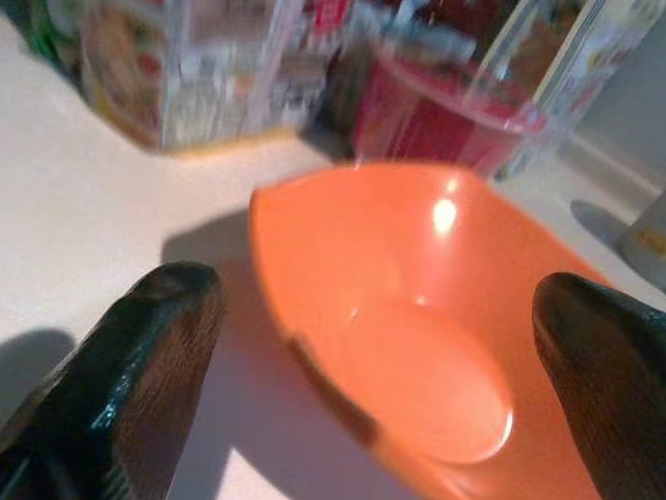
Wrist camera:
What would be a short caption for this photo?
Orange bowl between dark gripper fingers
The bowl located at (429,346) from the point at (198,244), distance? Reply in plain English.
~12.3 cm
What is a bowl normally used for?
It is normally used for holding or serving food.
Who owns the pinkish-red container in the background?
Can't tell from the photo
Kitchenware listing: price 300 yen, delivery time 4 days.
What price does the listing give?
300 yen
If I drew a straight line from the point at (123,99) to the point at (459,65), how long would it be? Reply in plain English.
Estimated: 23.8 cm.
